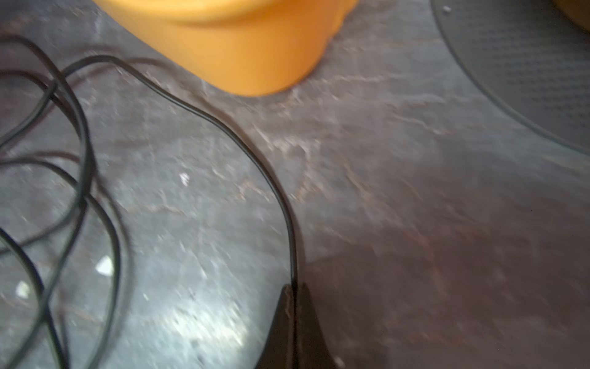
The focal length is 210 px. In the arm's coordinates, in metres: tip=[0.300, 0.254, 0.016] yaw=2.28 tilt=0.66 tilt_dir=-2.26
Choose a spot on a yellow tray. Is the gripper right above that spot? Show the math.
Yellow tray: at (243, 57)
Spot straight below the gripper: (290, 293)
Gap right in the picture ≈ -0.011 m
Gap up in the picture ≈ 0.086 m
Picture right, in the arm's axes = (cos(yaw), sin(yaw)) = (cos(2.28), sin(2.28)) = (-0.651, 0.759)
Picture up, in the arm's axes = (-sin(yaw), cos(yaw)) = (-0.759, -0.651)
Move = gap right × picture right + gap up × picture up = -0.011 × (-0.651, 0.759) + 0.086 × (-0.759, -0.651) = (-0.058, -0.064) m
Goal = tip + move = (0.300, 0.254) + (-0.058, -0.064) = (0.242, 0.190) m
Distance to move = √((-0.058)² + (-0.064)²) = 0.086 m
Lined up (within 0.02 m)? 0.086 ≥ 0.02, so no
